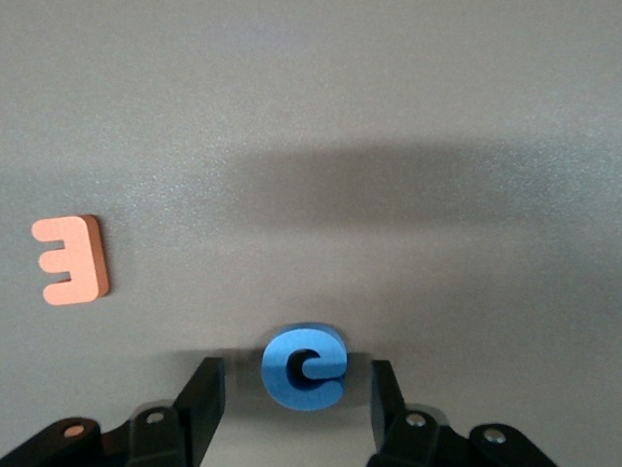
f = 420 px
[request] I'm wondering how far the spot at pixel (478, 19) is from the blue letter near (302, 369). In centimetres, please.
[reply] 14.1 cm.
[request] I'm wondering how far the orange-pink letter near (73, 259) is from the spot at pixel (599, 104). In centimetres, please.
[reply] 19.6 cm.
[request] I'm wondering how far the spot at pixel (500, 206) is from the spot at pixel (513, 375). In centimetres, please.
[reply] 6.5 cm.
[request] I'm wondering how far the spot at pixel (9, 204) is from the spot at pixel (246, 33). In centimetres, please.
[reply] 10.7 cm.
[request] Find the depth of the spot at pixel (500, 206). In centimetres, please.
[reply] 15.0 cm.
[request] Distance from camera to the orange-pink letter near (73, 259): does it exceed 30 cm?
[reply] No.
